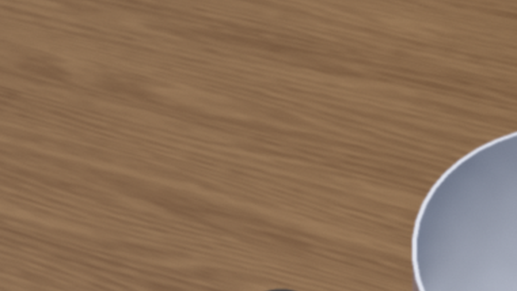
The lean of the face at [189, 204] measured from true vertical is 90 degrees.
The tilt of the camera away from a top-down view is 49 degrees.
